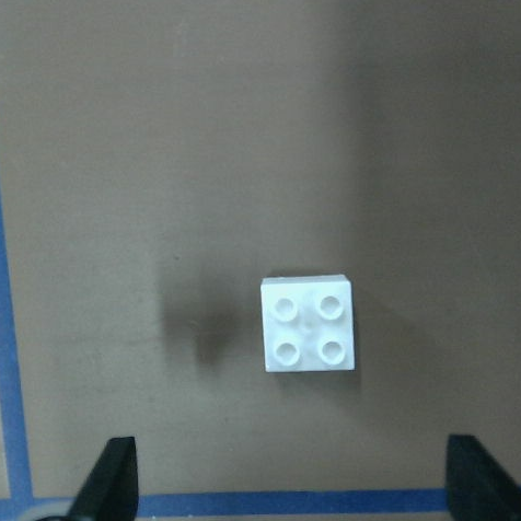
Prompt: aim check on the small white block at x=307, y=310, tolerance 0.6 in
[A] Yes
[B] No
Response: B

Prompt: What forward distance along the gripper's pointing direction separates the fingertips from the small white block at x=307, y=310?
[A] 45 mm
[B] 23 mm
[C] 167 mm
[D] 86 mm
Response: B

